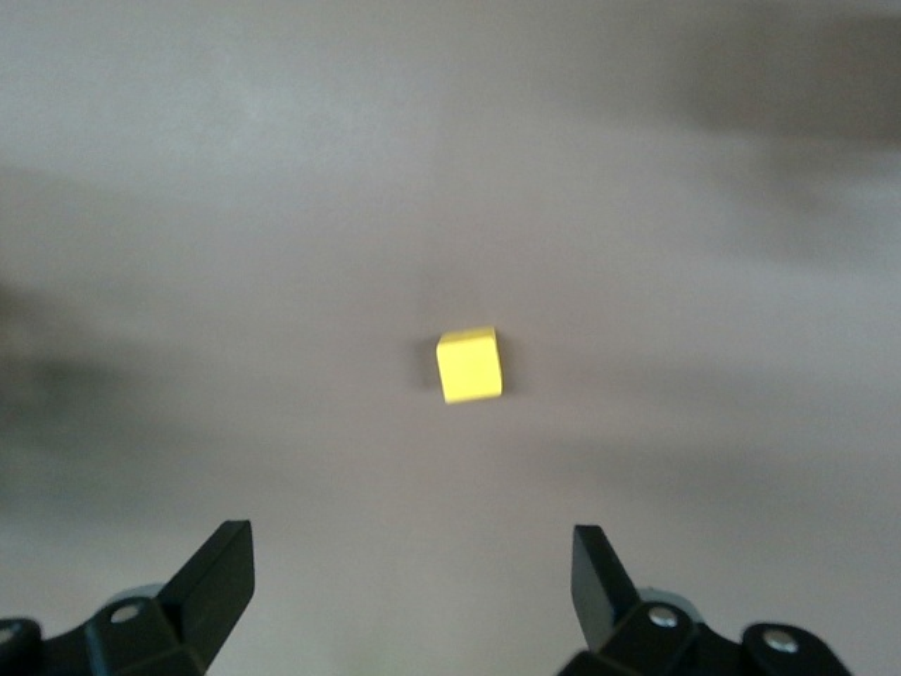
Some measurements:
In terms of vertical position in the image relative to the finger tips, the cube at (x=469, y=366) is further up.
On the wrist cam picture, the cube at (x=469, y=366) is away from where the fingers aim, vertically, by 0.4 cm up.
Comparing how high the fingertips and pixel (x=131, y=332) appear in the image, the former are lower.
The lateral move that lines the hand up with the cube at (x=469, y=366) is 2.6 cm to the right.
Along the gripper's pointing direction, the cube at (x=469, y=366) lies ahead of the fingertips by 29.3 cm.
